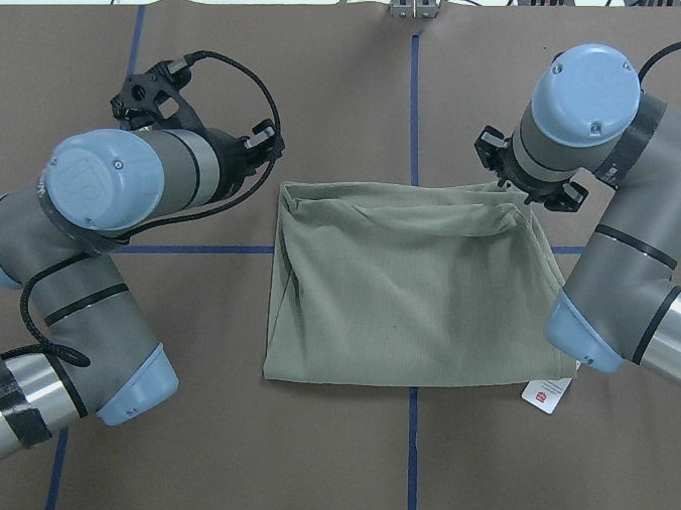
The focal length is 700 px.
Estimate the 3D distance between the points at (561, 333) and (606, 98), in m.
0.19
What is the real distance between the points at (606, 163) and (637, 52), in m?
0.54
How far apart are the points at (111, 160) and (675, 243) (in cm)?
44.7
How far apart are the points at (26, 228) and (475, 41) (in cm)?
68.4
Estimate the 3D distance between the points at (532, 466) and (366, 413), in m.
0.20
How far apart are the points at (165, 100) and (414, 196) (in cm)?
32.3
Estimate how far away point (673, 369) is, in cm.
57.0
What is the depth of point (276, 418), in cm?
82.0
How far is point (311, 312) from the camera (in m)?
0.82
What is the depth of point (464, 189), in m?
0.91
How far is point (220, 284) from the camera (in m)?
0.88
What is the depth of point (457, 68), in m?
1.00
